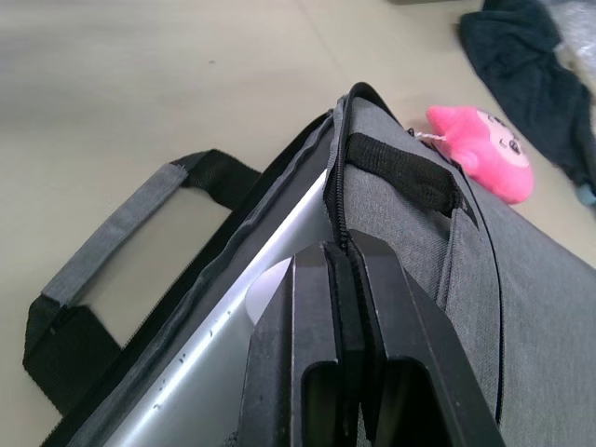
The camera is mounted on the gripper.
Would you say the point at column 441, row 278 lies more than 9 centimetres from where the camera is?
yes
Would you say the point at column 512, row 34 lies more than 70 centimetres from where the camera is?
no
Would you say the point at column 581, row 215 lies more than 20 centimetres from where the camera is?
yes
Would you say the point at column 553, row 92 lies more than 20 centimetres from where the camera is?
yes
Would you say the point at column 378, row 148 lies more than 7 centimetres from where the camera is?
yes
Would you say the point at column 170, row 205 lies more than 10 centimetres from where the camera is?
yes
